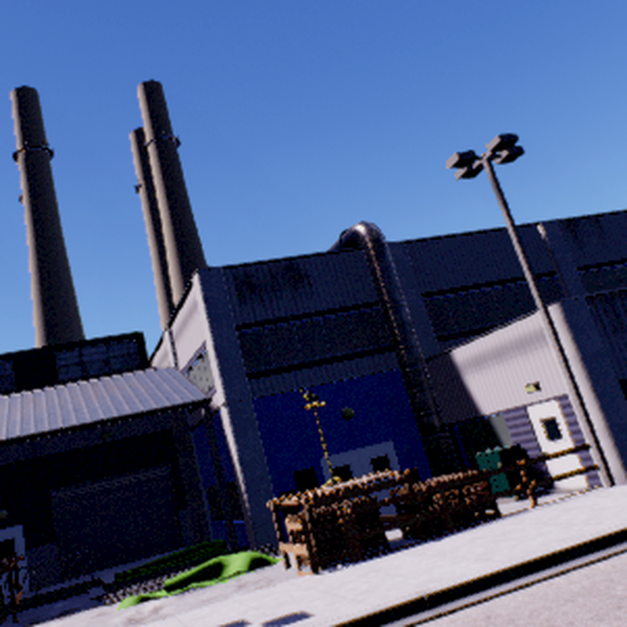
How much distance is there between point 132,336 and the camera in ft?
110

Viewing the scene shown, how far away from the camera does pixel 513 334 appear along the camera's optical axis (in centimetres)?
2192

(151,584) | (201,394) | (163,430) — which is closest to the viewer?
(151,584)

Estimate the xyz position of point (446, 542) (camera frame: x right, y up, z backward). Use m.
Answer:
(2.90, -5.13, -16.03)

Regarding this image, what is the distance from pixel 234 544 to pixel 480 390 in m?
10.1

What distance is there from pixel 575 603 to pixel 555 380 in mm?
11263

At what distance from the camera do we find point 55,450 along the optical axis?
92.4 feet

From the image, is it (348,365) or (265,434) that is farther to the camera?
(348,365)

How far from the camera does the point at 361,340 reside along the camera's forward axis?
87.2ft

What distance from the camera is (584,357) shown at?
1936cm

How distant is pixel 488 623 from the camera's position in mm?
10050

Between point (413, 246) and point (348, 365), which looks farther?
point (413, 246)

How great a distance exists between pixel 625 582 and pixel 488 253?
67.1ft

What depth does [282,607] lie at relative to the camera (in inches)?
514

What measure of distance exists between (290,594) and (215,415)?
41.6ft

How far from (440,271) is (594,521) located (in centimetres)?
1545

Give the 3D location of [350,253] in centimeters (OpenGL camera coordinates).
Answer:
(138, 251, -2740)

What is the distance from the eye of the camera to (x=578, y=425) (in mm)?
20168

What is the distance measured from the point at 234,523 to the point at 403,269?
1199 cm

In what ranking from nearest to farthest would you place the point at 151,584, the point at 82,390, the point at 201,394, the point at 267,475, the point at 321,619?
the point at 321,619
the point at 151,584
the point at 267,475
the point at 201,394
the point at 82,390

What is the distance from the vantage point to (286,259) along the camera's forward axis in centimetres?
2613

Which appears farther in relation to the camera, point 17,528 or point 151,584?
point 17,528

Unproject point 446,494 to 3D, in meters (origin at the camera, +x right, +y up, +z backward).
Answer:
(3.37, -4.70, -18.50)
